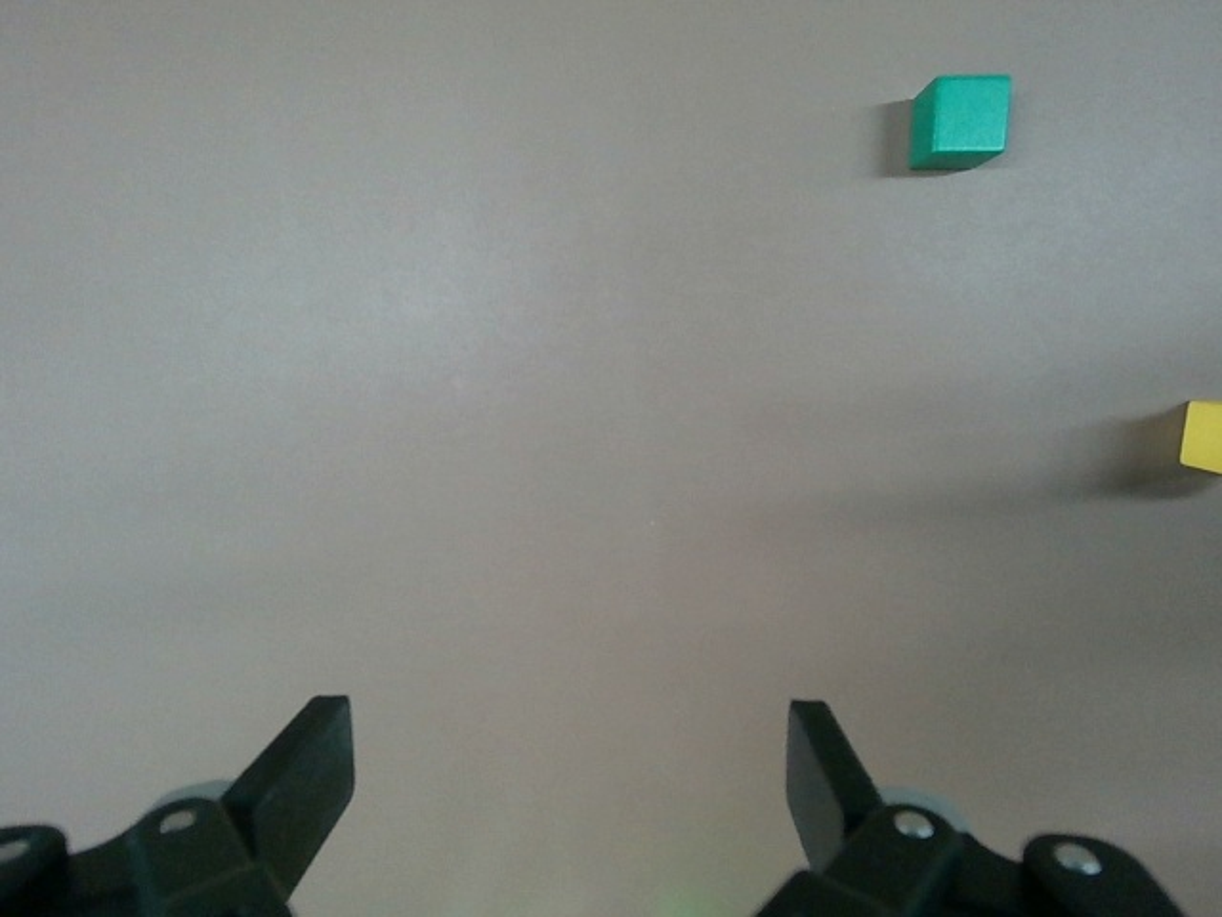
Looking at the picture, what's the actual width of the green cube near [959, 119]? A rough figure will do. 0.06 m
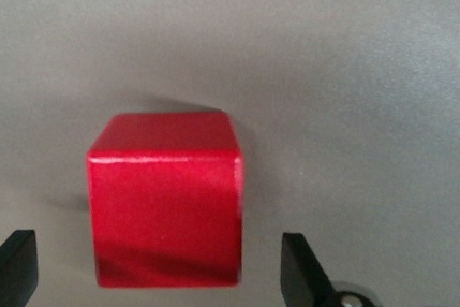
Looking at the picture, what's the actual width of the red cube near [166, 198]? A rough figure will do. 0.05 m
